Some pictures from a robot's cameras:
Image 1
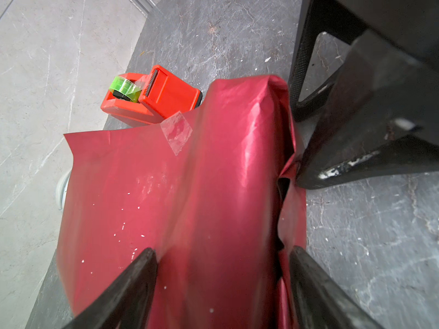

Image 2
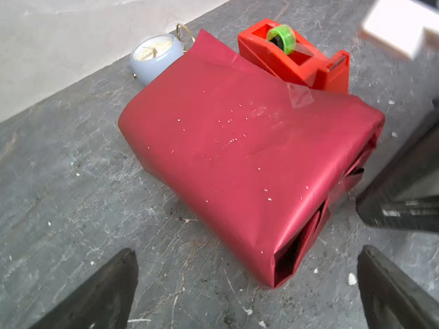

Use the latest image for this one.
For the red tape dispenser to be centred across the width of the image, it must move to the left.
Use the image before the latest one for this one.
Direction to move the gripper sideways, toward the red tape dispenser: left.
